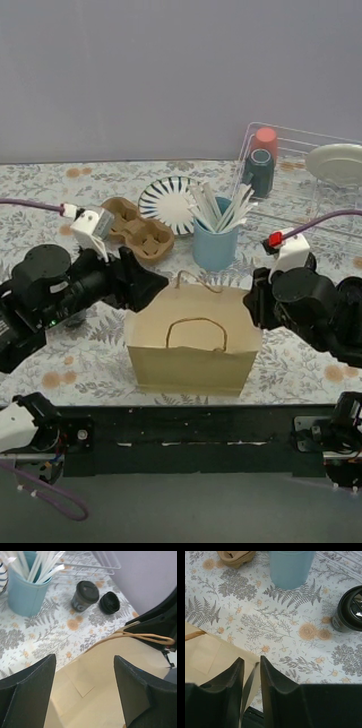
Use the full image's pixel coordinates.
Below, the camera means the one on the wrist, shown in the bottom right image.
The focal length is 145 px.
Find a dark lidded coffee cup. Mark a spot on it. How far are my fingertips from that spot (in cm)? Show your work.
Where the fingertips would meet: pixel (252, 659), depth ~ 14.9 cm
Dark lidded coffee cup: pixel (356, 608), depth ~ 26.4 cm
Ahead = object depth - fingertip depth = 26.4 - 14.9 = 11.5 cm
Right of the fingertips ~ 19.2 cm
Down from the fingertips ~ -8.0 cm
Total distance = sqrt(ahead**2 + right**2 + down**2) = sqrt(11.5**2 + 19.2**2 + (-8.0)**2) = 23.8 cm
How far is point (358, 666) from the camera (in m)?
0.34
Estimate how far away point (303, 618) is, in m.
0.38
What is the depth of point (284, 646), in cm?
38.0
